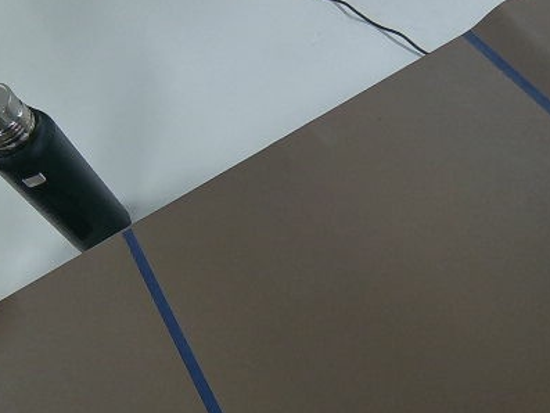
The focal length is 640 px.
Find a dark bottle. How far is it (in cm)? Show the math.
Pixel: (27, 147)
Edges: (18, 190), (69, 140)
Size in the image = √((69 − 18)² + (190 − 140)²) = 71 px
True size ≈ 6.6 cm
Depth = focal length × true size ÷ size in the image = 640 × 6.6 ÷ 71 = 59.5 cm
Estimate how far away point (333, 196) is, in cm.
60.0
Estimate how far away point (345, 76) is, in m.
0.811
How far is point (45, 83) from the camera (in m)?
0.904
